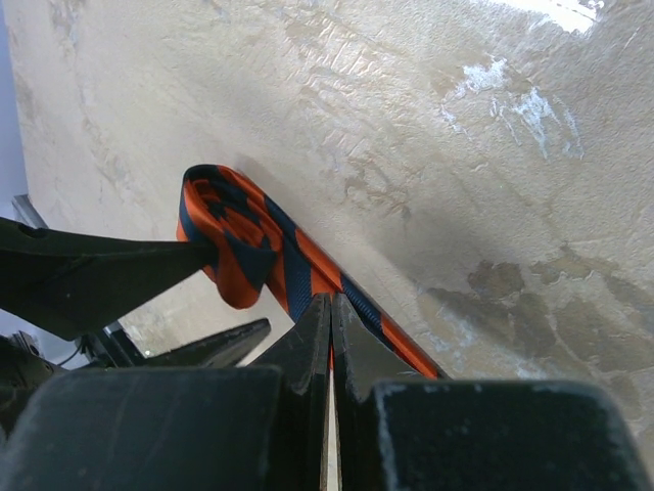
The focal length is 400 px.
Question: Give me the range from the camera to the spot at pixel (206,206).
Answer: about 19.8 centimetres

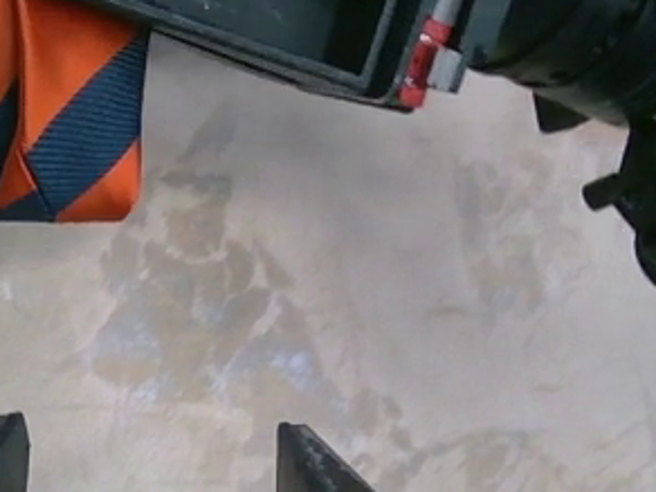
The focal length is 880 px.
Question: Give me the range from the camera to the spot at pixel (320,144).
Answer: about 35.6 centimetres

